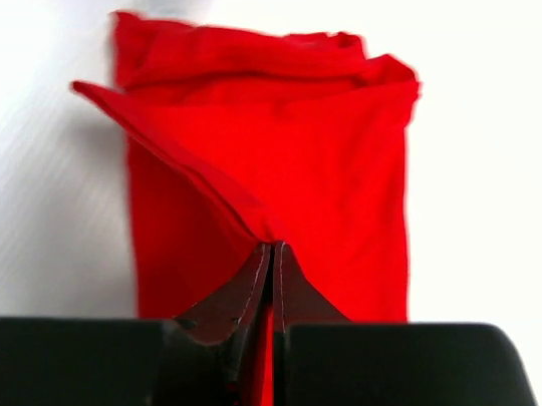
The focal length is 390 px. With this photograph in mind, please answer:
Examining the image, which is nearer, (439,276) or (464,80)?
(439,276)

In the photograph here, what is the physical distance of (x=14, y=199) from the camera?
0.661ft

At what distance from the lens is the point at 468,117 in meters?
0.293

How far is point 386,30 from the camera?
0.279 meters

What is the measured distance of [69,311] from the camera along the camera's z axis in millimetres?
203

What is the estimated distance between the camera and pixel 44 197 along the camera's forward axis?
20.5 centimetres

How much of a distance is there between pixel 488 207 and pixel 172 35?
249 mm

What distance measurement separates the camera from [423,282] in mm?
266

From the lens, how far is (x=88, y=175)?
21.3 centimetres

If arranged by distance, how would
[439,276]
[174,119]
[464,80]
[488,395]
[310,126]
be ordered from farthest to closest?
[464,80] → [439,276] → [310,126] → [174,119] → [488,395]

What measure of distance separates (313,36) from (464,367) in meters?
0.239

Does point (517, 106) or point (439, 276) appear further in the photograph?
point (517, 106)

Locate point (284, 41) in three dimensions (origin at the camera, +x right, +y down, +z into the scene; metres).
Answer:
(0.007, -0.084, 0.204)

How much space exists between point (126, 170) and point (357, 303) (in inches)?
5.81

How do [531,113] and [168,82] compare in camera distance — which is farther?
[531,113]

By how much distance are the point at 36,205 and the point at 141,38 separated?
0.331ft

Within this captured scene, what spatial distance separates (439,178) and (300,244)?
0.130m

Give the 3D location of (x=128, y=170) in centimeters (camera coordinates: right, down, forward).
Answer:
(-7.6, -1.7, 21.6)

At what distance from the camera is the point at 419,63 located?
0.284 m

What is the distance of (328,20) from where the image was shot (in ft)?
0.870

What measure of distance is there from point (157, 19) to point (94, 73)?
0.158 ft

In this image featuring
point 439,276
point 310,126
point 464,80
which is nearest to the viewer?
point 310,126

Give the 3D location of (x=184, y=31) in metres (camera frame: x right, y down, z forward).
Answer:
(-0.044, -0.088, 0.203)
